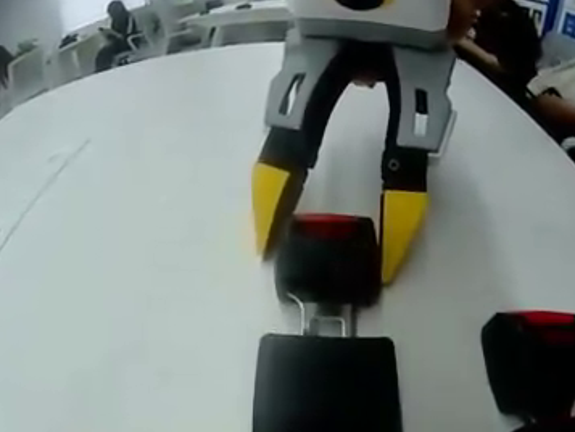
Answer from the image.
the spot at column 97, row 66 depth (from camera) (centimeters) = 279.6
depth of the spot at column 421, row 76 (centimeters) = 16.6
the spot at column 311, row 279 range from camera (centimeters) = 15.3
proximity winner the spot at column 144, row 37 vs the spot at column 253, row 368 = spot at column 253, row 368
the spot at column 442, row 173 camera range (centimeters) = 25.9
sensor-to-spot at column 147, row 31 distance (centimeters) = 261.7
